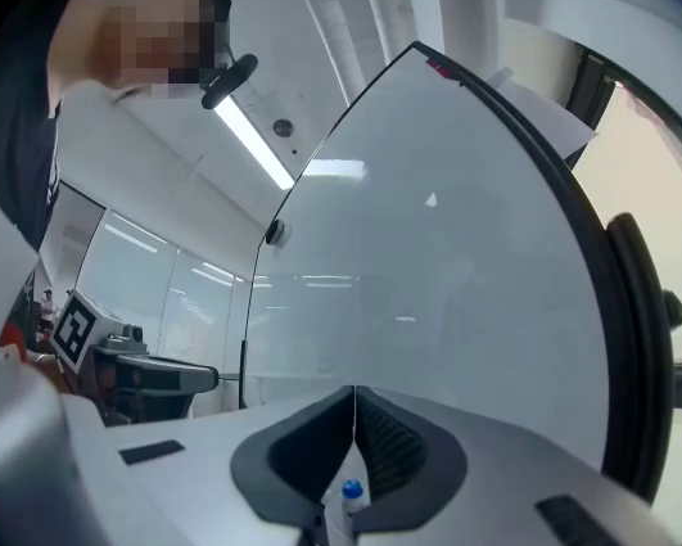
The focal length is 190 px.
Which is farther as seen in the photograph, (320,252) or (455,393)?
(320,252)

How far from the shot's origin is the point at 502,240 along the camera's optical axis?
117 millimetres

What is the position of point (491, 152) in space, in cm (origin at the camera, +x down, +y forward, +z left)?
(-11.4, 13.4, -13.3)

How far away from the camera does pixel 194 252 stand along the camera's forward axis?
236.4 cm

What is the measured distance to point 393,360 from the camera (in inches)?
6.95

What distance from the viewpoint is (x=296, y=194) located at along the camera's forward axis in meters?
0.680

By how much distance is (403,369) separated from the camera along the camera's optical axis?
16.3 centimetres

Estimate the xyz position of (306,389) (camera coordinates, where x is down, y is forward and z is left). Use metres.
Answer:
(0.211, 0.313, 0.066)

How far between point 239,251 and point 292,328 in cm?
308.5

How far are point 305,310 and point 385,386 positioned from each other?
0.243 metres

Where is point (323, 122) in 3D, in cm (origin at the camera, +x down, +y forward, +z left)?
(-163.3, 185.0, 21.3)

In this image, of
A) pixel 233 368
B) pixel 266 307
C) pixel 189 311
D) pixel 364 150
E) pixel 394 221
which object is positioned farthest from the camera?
pixel 233 368

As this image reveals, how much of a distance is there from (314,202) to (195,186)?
291.9cm

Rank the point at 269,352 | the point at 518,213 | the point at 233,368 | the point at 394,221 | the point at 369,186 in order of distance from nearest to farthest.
the point at 518,213, the point at 394,221, the point at 369,186, the point at 269,352, the point at 233,368

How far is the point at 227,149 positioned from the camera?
6.864ft

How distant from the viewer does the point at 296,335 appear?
0.395 meters

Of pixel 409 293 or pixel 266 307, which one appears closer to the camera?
pixel 409 293

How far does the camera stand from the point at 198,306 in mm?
2406

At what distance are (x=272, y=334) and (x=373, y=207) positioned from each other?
0.458m

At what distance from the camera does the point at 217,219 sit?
268.4 cm

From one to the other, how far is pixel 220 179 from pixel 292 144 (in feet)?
4.012

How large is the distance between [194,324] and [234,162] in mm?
2250

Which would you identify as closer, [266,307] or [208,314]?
[266,307]
